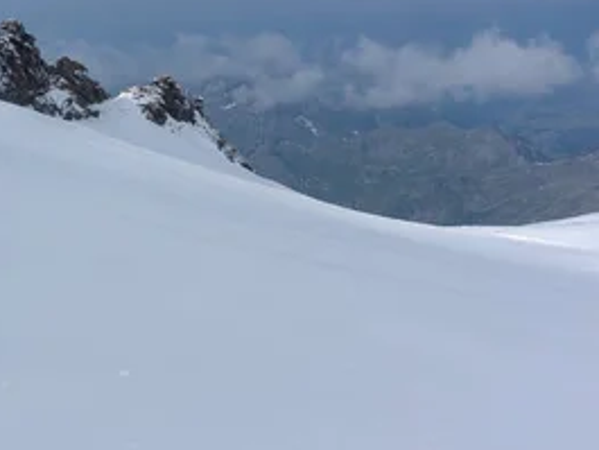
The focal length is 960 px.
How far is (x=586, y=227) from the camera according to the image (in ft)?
146

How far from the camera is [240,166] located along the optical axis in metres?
54.8

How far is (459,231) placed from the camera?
26.3 metres

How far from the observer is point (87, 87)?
50157 millimetres

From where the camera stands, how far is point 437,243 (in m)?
19.9

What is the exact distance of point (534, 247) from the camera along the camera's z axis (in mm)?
22722
